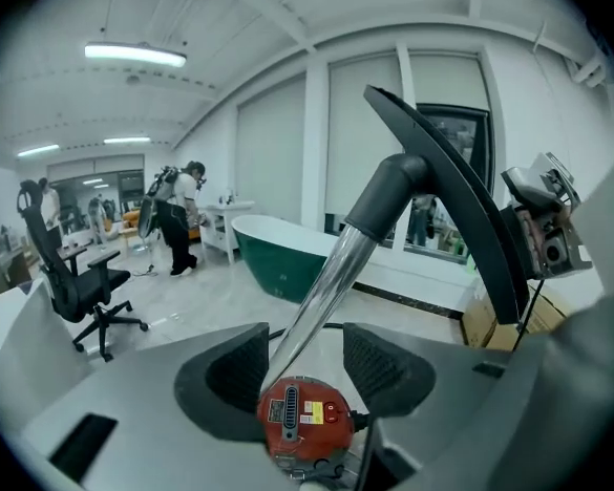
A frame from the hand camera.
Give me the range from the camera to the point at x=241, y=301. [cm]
131cm

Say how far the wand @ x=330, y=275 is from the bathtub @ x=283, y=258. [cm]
105cm

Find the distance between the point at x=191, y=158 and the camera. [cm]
305cm

